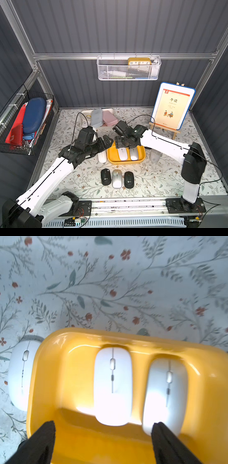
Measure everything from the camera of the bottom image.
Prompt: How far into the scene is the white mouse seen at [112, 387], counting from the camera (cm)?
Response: 20.1 centimetres.

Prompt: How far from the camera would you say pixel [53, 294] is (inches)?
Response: 9.1 inches.

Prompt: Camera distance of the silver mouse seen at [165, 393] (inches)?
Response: 7.8 inches.

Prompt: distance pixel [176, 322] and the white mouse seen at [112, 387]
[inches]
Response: 5.4 inches.

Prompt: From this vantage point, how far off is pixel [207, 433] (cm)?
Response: 20.1 centimetres.

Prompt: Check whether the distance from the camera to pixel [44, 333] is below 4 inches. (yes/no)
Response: No.

